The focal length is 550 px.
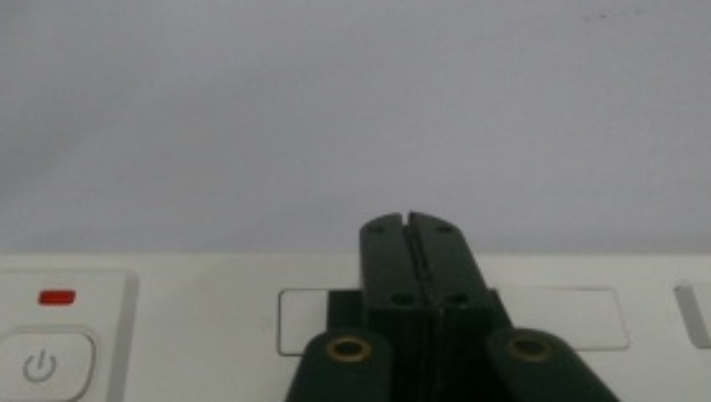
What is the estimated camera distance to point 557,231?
0.157m

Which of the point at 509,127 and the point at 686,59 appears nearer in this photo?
the point at 509,127

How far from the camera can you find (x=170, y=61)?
176 millimetres

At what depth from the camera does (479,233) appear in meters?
0.154

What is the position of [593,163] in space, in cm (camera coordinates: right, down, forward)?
(7.4, -1.2, 17.2)

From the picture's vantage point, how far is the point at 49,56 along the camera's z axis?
0.173m

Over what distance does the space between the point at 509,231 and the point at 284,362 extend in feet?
0.260

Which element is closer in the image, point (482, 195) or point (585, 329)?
point (585, 329)

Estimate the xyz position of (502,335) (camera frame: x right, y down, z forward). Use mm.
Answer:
(20, 18, 74)

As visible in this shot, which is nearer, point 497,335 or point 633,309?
point 497,335

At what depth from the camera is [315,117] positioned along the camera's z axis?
170mm

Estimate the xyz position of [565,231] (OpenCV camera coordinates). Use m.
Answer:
(0.060, 0.009, 0.157)

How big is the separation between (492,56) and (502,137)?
35 millimetres

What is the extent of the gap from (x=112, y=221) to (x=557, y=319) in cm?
11.4

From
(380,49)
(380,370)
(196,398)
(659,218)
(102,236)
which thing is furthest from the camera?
(380,49)

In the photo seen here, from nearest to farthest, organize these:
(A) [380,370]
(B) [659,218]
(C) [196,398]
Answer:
1. (A) [380,370]
2. (C) [196,398]
3. (B) [659,218]

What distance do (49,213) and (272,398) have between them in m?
0.085

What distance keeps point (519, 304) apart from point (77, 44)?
156 mm

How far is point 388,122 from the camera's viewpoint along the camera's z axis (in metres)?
0.172

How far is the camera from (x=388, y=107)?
0.175m

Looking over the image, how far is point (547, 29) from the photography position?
0.202m

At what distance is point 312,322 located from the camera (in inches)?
4.35
